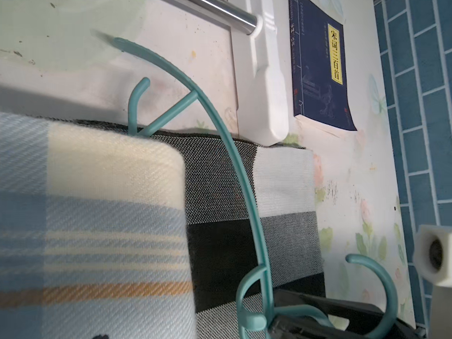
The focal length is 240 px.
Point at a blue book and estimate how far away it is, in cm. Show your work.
Location: (317, 41)
Edge pixels: (309, 0), (325, 123)
Size in pixels = sqrt((325 - 309)^2 + (123 - 0)^2) = 124 px
Actual size: about 18.5 cm
Depth = focal length * actual size / size in pixels = 240 * 18.5 / 124 = 35.8 cm
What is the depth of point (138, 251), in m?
0.14
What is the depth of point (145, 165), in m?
0.15
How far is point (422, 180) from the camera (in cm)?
53.5
